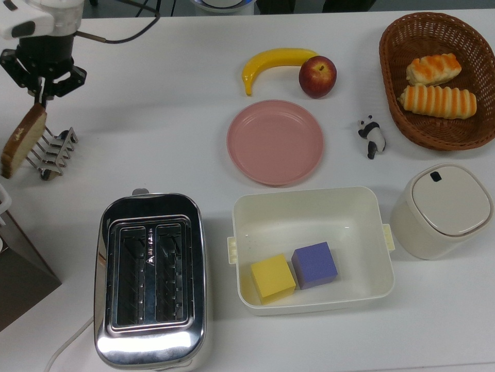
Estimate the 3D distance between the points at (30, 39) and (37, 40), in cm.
1.1
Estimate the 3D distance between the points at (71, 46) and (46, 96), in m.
0.121
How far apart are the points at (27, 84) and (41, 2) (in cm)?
18.9
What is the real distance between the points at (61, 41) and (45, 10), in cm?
6.1
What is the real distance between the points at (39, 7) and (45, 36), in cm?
5.4
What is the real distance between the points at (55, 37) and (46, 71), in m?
0.085
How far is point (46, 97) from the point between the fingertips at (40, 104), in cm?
3.0
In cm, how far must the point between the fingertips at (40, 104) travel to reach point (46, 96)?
3.1
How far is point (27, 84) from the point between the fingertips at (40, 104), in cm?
5.0
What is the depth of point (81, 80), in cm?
74.4
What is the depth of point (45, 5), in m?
0.604
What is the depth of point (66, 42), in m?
0.677
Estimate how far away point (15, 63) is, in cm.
71.7
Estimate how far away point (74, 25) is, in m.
0.655
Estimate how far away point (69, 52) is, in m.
0.703
